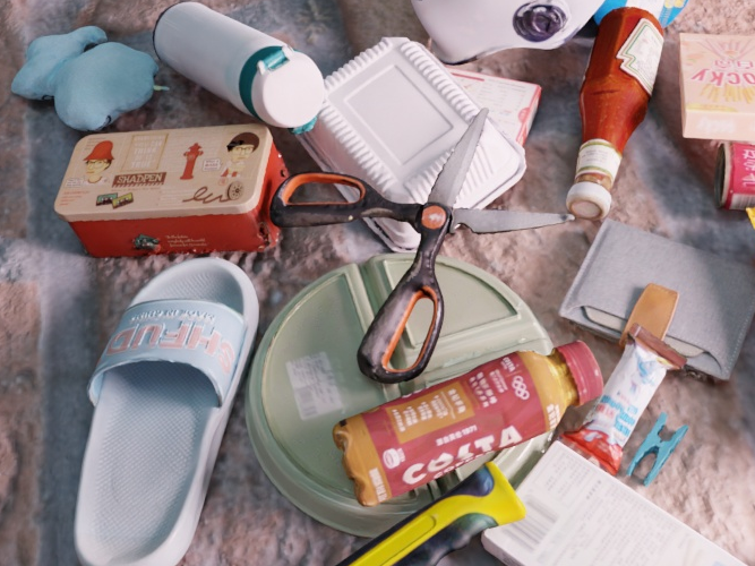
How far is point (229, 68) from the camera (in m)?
0.84
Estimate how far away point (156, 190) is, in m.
0.80
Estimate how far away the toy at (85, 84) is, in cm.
94.4
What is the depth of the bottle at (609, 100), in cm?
86.8
